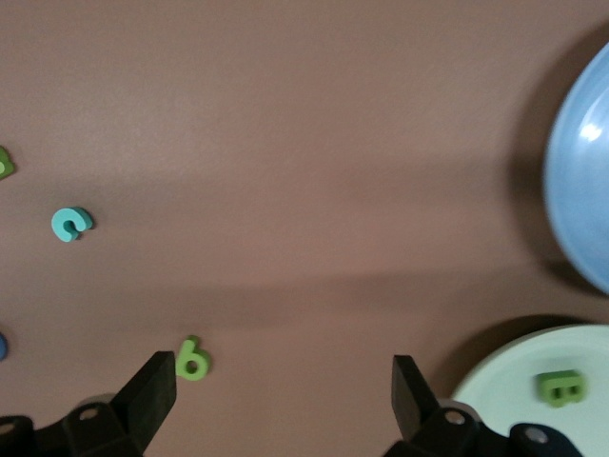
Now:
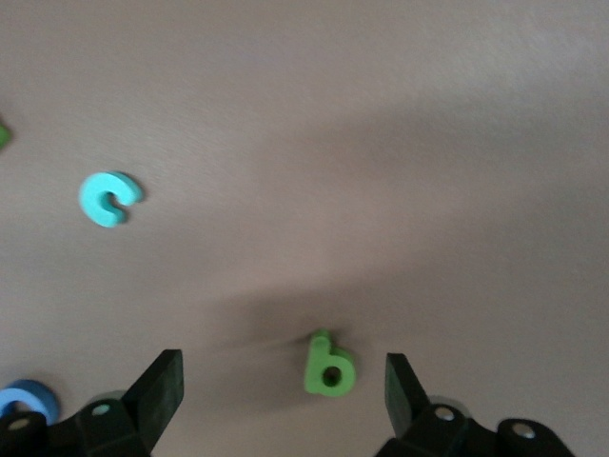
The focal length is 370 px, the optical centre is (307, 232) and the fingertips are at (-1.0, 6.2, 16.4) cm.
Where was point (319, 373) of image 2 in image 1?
[184, 363]
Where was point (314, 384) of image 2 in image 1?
[180, 369]
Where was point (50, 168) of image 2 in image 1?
[35, 196]
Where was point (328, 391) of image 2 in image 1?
[188, 376]
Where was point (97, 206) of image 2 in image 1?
[62, 228]
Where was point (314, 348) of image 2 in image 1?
[184, 347]
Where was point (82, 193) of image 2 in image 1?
[54, 219]
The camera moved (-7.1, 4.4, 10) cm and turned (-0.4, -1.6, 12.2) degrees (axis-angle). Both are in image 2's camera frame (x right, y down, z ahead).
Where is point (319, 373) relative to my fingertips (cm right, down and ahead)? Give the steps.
In image 1: (184, 363)
Lens distortion: small
Without the rotation = (184, 363) rotated by (0.4, 1.6, -12.2) degrees = (225, 381)
Parallax in x = 225 - 319 = -94 px
Pixels from centre = 225 - 307 = -82 px
Depth = (focal length * move right - pixels from centre * move ahead) / parallax = (370 * (-7.1) - (-82) * 10) / (-94) = (-2627 - (-820)) / (-94) = -1807 / (-94) = 19.2 cm
Right of the camera = (x - centre x) * depth / focal length = (319 - 307) * 19.2 / 370 = 0.6 cm
Down from the camera = (y - centre y) * depth / focal length = (373 - 232) * 19.2 / 370 = 7.3 cm
From the fingertips = (right, down, depth) - fingertips = (0.6, 7.3, 19.2) - (-1.0, 6.2, 16.4) = (1.6, 1.1, 2.8) cm
Between the fingers? no
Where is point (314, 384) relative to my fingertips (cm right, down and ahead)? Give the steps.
In image 1: (180, 369)
Lens distortion: small
Without the rotation = (180, 369) rotated by (0.4, 1.6, -12.2) degrees = (223, 387)
Parallax in x = 223 - 314 = -91 px
Pixels from centre = 223 - 307 = -84 px
Depth = (focal length * move right - pixels from centre * move ahead) / parallax = (370 * (-7.1) - (-84) * 10) / (-91) = (-2627 - (-840)) / (-91) = -1787 / (-91) = 19.6 cm
Right of the camera = (x - centre x) * depth / focal length = (314 - 307) * 19.6 / 370 = 0.4 cm
Down from the camera = (y - centre y) * depth / focal length = (384 - 232) * 19.6 / 370 = 8.1 cm
From the fingertips = (right, down, depth) - fingertips = (0.4, 8.1, 19.6) - (-1.0, 6.2, 16.4) = (1.4, 1.9, 3.2) cm
Between the fingers? no
